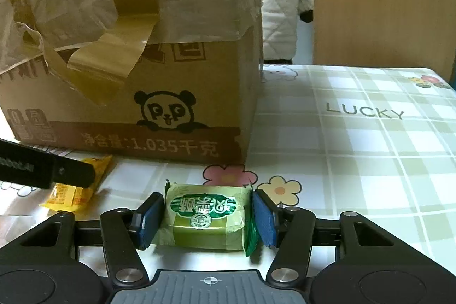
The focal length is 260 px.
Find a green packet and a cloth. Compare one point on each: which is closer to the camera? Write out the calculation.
Green packet: at (203, 216), depth: about 12.3 cm
Cloth: at (370, 143), depth: about 20.3 cm
Compare the depths: 12.3 < 20.3
Closer: green packet
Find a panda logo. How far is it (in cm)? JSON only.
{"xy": [163, 110], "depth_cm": 18.9}
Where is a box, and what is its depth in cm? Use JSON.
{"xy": [185, 103], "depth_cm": 18.1}
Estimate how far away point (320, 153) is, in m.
0.203
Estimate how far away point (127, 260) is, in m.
0.063
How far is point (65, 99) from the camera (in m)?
0.208
